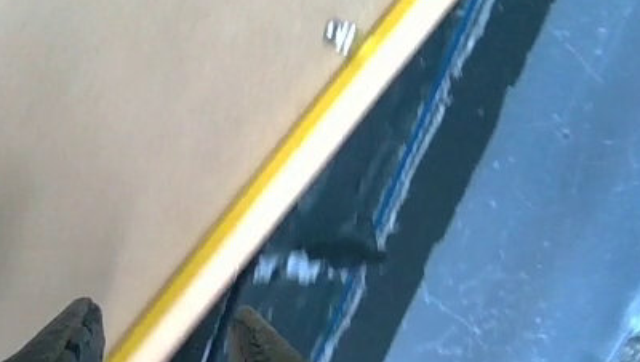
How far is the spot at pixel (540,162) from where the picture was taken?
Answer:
Close to 0.401 m.
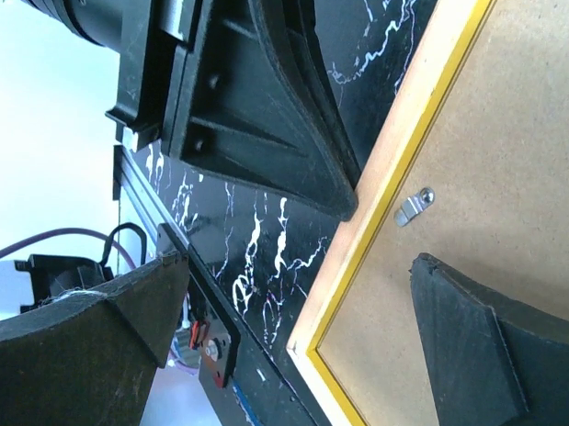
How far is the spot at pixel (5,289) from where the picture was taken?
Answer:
Close to 0.306 m.
